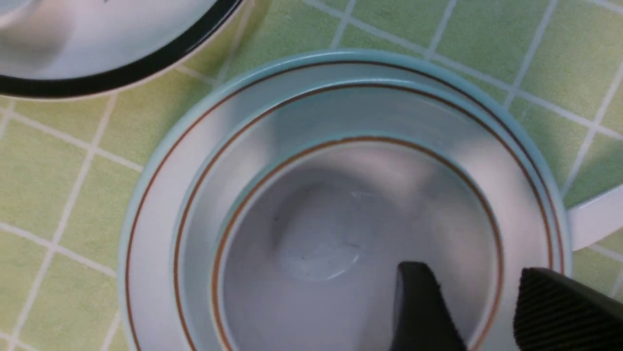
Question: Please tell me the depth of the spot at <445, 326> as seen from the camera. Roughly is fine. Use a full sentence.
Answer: The distance from the camera to the spot at <445, 326> is 89 mm.

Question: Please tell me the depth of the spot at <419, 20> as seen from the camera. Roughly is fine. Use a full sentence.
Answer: The distance from the camera to the spot at <419, 20> is 181 mm.

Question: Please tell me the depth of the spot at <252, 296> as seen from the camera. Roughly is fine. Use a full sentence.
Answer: The distance from the camera to the spot at <252, 296> is 181 mm.

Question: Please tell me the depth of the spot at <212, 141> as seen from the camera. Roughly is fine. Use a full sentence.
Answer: The distance from the camera to the spot at <212, 141> is 169 mm.

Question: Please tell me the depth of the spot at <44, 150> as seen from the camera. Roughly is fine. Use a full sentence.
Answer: The distance from the camera to the spot at <44, 150> is 185 mm.

